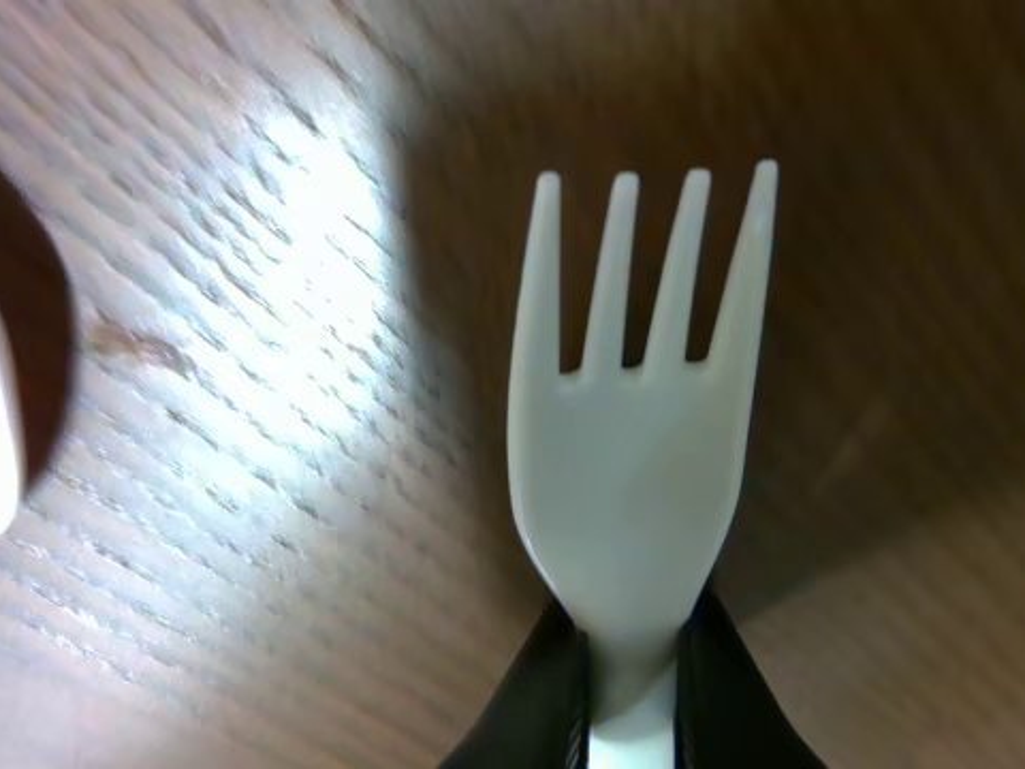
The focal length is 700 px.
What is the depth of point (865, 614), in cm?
9.8
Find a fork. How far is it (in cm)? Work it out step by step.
Position in the image: (626, 436)
Edge pixels: (508, 445), (742, 471)
Span in the image = √((742 − 508)² + (471 − 445)²) = 235 px
Actual span ≈ 2.6 cm
Distance from the camera = focal length × actual span / span in the image = 700 × 2.6 / 235 = 7.7 cm
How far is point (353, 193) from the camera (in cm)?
6.2
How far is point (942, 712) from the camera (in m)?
0.113
